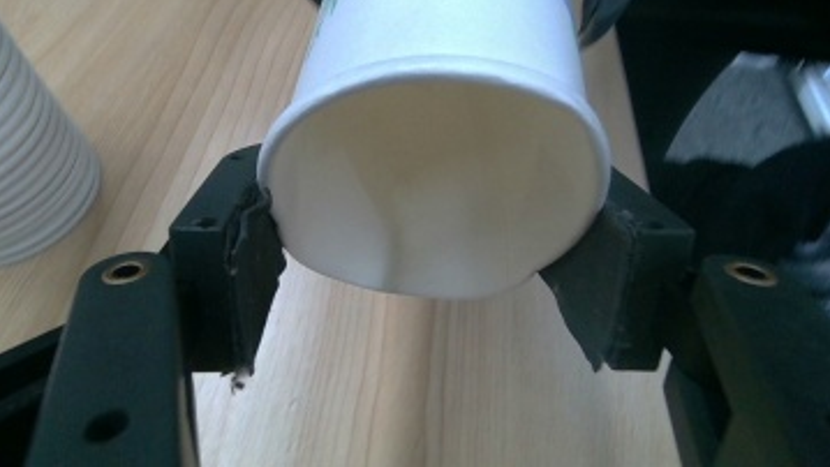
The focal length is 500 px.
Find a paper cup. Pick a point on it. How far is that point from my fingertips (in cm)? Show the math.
Where the fingertips would meet: pixel (421, 198), depth ≈ 11.2 cm
Paper cup: pixel (433, 167), depth ≈ 7.8 cm
Ahead = object depth - fingertip depth = 7.8 - 11.2 = -3.4 cm
Right of the fingertips ≈ -0.1 cm
Down from the fingertips ≈ -0.5 cm
Distance = √(ahead² + right² + down²) = √((-3.4)² + (-0.1)² + (-0.5)²) = 3.4 cm
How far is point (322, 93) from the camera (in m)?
0.068
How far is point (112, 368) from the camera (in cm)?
5.6
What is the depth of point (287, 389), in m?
0.173
